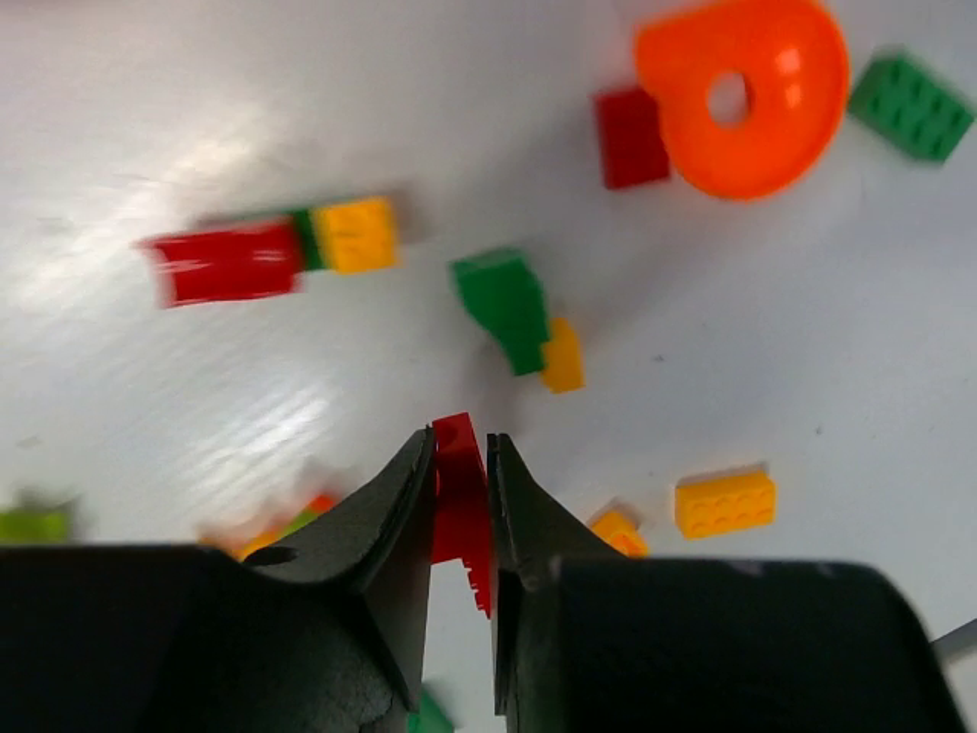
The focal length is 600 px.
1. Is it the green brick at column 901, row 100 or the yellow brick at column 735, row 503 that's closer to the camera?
That would be the green brick.
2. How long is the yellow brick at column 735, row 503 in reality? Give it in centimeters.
close to 3.3 cm
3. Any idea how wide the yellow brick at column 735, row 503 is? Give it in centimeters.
roughly 1.8 cm
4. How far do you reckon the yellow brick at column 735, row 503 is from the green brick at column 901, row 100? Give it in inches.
Straight line: 5.0 in.
